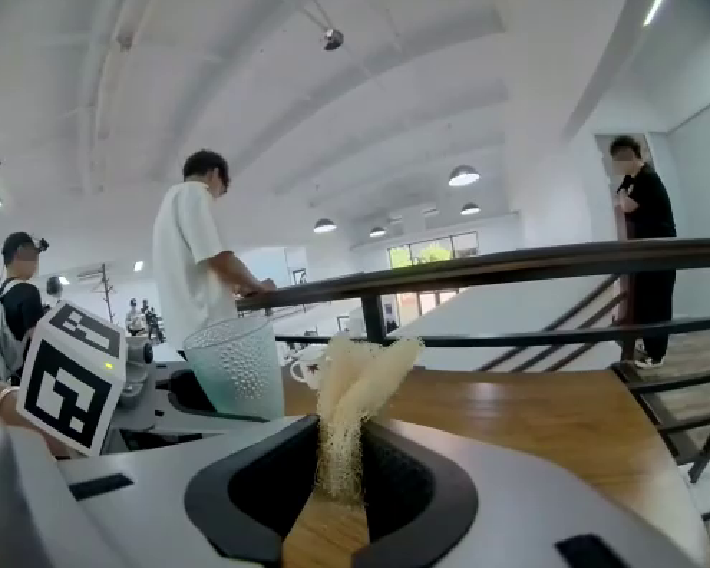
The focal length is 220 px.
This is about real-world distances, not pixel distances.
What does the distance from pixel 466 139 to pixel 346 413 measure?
4.733 metres

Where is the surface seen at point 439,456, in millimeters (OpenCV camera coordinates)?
(30, 57, 57)

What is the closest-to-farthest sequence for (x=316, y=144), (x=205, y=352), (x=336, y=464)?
1. (x=336, y=464)
2. (x=205, y=352)
3. (x=316, y=144)

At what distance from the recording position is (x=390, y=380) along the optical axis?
0.323ft

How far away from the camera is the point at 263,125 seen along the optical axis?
8.707 ft

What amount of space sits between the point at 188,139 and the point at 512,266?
3799 millimetres

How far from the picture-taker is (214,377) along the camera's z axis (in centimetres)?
13.3

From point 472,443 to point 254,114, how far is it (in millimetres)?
3632

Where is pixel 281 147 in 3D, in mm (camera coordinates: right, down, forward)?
(-1156, -2276, 3179)

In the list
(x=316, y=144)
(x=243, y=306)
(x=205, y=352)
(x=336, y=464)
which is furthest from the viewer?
(x=316, y=144)

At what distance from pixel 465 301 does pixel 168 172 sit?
441.6 centimetres

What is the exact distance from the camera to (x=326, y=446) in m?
0.083

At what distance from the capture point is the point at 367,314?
0.721 metres

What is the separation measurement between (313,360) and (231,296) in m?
0.488

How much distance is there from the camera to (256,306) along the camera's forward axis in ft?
3.321

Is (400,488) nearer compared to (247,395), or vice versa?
(400,488)

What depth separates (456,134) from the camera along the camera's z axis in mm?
3321

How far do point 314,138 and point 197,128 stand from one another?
1764 mm

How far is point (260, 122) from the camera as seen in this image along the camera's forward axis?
8.475 feet

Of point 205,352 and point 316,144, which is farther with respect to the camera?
point 316,144

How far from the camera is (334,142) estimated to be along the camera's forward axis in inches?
132.53

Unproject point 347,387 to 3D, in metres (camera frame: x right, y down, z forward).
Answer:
(-0.003, 0.051, 0.098)

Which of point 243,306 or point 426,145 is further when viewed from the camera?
point 426,145
